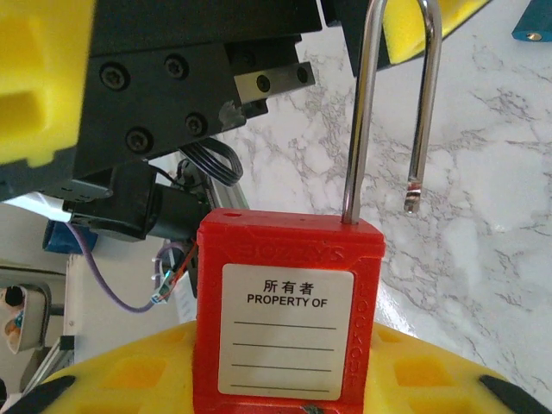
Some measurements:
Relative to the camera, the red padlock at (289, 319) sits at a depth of 69mm.
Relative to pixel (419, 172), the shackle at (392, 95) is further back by 182mm.
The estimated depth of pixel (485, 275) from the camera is 191mm.
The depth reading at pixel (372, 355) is 71mm.
